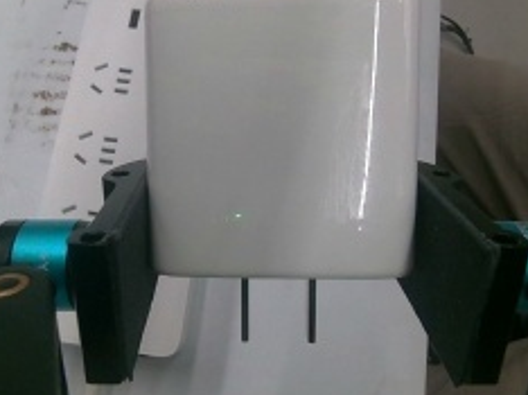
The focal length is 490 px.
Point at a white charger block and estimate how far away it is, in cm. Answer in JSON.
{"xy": [283, 68], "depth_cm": 9.1}
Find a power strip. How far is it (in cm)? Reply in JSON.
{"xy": [100, 136], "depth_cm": 26.9}
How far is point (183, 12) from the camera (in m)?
0.091
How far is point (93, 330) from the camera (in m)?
0.080
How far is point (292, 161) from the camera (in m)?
0.093
